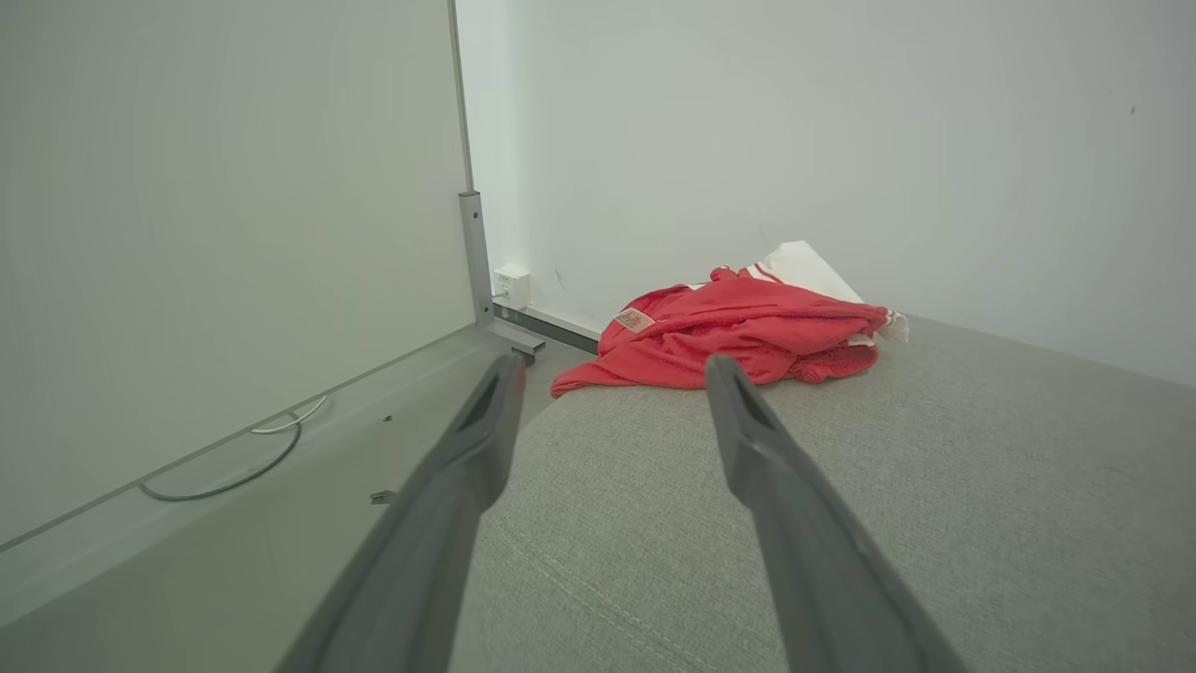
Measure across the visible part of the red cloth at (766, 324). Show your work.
Physical span ≈ 23.8 cm
Opposite edges: (603, 334), (887, 318)
Apparent span = √((887 - 603)² + (334 - 318)²) = 284 px
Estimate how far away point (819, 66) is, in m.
0.625
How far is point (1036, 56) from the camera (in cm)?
49.4
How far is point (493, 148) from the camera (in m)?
0.970
